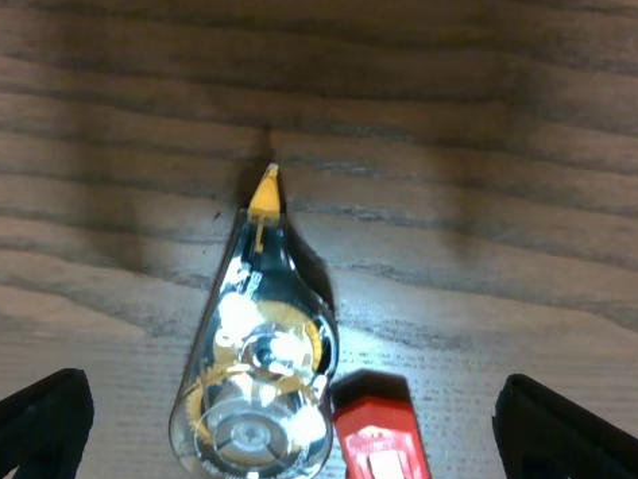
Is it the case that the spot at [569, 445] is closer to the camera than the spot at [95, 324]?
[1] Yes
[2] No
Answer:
1
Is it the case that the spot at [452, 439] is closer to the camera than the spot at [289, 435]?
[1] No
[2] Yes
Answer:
1
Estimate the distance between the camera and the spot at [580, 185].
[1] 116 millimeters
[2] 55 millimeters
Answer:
1
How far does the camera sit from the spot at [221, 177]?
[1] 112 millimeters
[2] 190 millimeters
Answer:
1
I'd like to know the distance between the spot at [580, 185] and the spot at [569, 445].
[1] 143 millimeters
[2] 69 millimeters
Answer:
2
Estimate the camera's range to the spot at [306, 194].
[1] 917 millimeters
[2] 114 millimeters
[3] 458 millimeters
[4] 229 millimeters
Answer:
2
